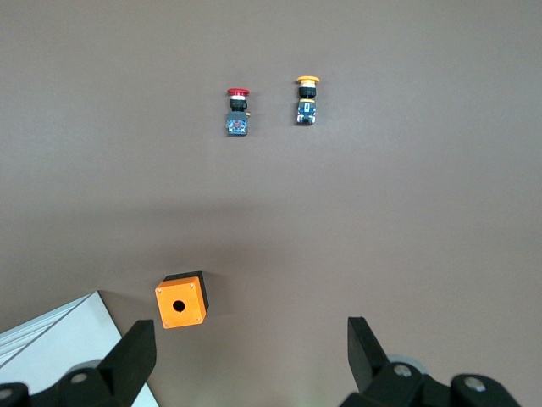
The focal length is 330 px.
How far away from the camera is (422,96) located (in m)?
0.582

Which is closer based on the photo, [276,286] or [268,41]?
[268,41]

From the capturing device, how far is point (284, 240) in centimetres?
62.5

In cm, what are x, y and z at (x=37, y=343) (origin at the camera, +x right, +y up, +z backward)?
(-33.5, -19.8, -46.2)

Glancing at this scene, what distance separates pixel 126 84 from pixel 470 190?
65.9 cm

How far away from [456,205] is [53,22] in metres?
0.797

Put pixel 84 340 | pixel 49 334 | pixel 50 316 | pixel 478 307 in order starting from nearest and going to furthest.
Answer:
pixel 49 334 → pixel 84 340 → pixel 50 316 → pixel 478 307

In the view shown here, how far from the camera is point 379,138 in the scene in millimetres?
595

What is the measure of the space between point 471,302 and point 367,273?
0.218 meters

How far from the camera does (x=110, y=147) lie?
1.968 feet

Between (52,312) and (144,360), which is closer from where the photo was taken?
(144,360)

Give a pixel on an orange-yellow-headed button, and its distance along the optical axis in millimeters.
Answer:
(306,99), 552 millimeters

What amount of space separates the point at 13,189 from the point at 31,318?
0.260 metres

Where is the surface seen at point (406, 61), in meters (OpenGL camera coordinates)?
(0.235, 0.253, -0.573)

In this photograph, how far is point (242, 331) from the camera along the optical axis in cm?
65.5

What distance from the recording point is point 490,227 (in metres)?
0.618

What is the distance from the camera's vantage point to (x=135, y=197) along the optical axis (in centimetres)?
61.4

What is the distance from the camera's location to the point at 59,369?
0.481 metres
